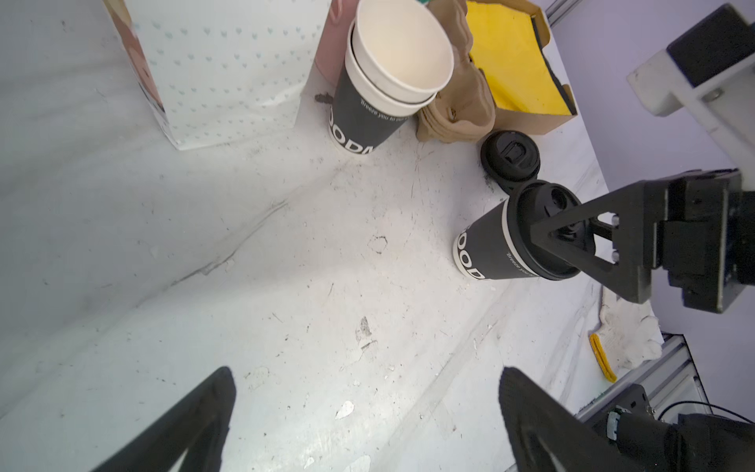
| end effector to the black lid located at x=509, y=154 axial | 33.6 cm |
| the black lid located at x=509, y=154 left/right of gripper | Right |
